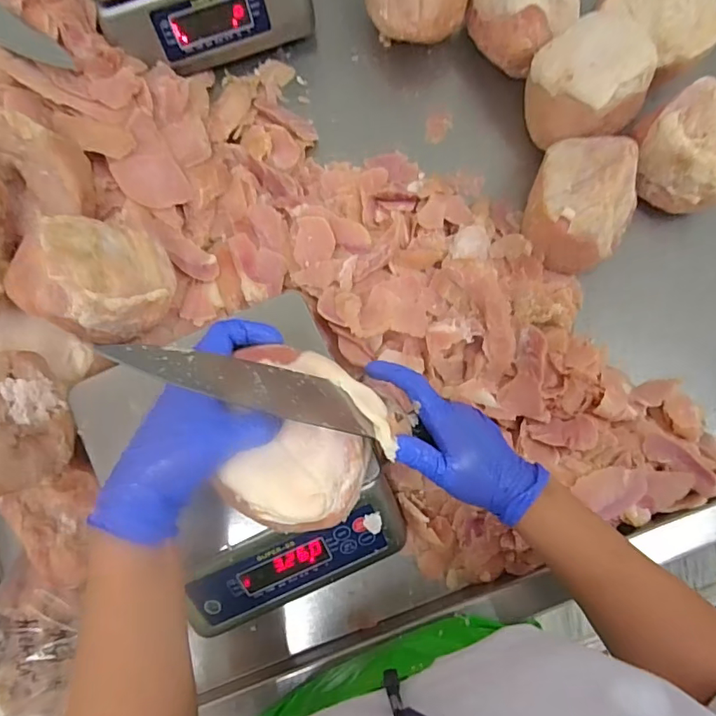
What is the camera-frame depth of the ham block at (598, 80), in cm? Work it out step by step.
Edge pixels: (593, 11), (592, 135)
Physical size across the line of sight ~ 13.4 cm
Size in pixels = sqrt((593 - 592)**2 + (135 - 11)**2) = 124 px
Focal length ~ 510 px
Depth = focal length * physical size / size in pixels = 510 * 13.4 / 124 = 55.1 cm
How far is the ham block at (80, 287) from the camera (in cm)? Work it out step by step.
Edge pixels: (4, 281), (177, 281)
Physical size across the line of sight ~ 16.1 cm
Size in pixels = 177 - 4 = 173 px
Depth = focal length * physical size / size in pixels = 510 * 16.1 / 173 = 47.5 cm
